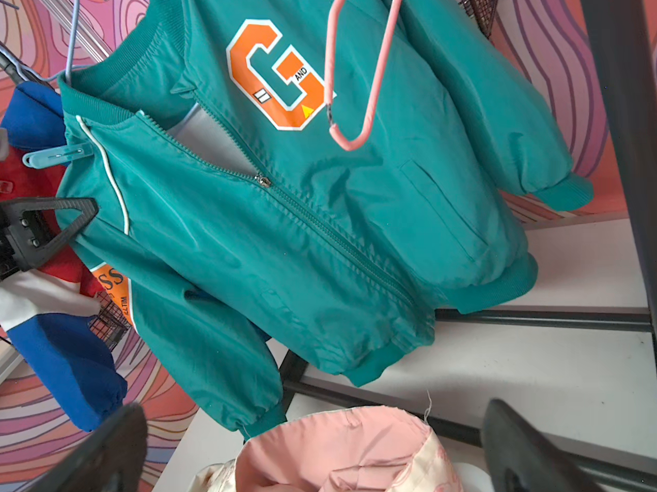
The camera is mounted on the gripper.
If the gripper shifted slightly left, as seen from its camera, would its distance to the light-blue plastic clothespin become larger or smaller?
smaller

Which direction, left or right, would you tug the light-blue plastic clothespin to get it farther from the middle of the image?
left

